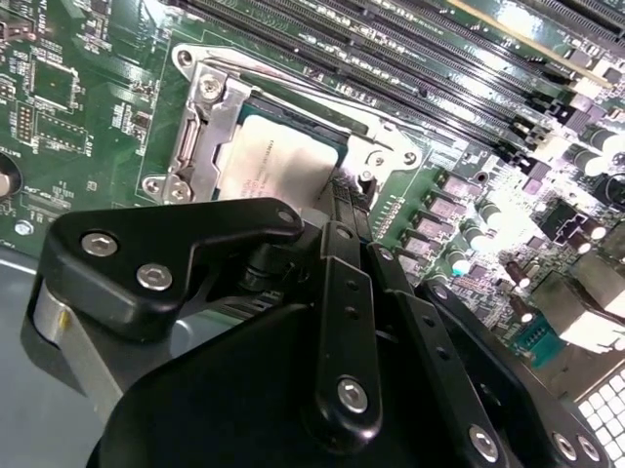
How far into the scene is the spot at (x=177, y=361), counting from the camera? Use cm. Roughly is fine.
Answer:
~6 centimeters
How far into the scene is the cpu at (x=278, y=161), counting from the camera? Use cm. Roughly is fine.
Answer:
~15 centimeters
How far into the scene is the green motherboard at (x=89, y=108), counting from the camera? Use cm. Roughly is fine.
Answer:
~15 centimeters
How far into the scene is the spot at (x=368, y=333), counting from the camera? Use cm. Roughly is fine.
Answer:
~8 centimeters
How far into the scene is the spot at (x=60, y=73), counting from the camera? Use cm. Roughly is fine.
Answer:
~15 centimeters
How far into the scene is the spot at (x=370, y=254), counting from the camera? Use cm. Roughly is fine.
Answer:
~12 centimeters
